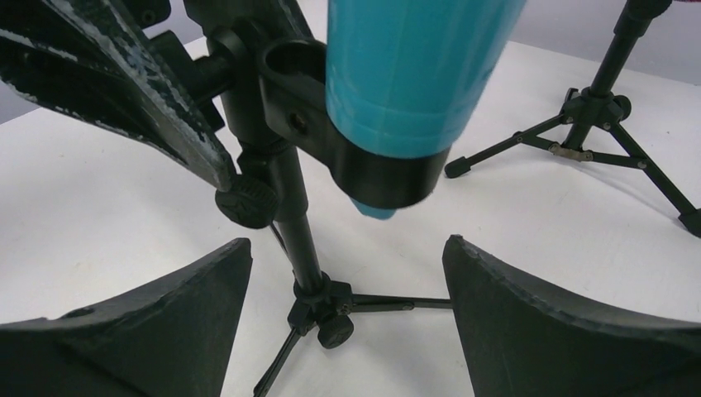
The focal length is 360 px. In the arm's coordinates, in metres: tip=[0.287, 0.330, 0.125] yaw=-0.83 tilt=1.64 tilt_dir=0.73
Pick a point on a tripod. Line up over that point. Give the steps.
Tripod: pixel (594, 107)
Spot straight below the gripper: (347, 244)
Gap right in the image ≈ 0.187 m
Gap up in the image ≈ 0.151 m
Image right, in the arm's axes = (cos(yaw), sin(yaw)) = (cos(-0.83), sin(-0.83)) = (0.675, -0.738)
Image up, in the arm's axes = (-sin(yaw), cos(yaw)) = (0.738, 0.675)
Move = gap right × image right + gap up × image up = 0.187 × (0.675, -0.738) + 0.151 × (0.738, 0.675) = (0.238, -0.036) m
New position = tip + move = (0.287, 0.330) + (0.238, -0.036) = (0.525, 0.294) m
Length of the move = √(0.238² + (-0.036)²) = 0.241 m
Lined up to begin with (within 0.02 m)? 0.241 ≥ 0.02, so no
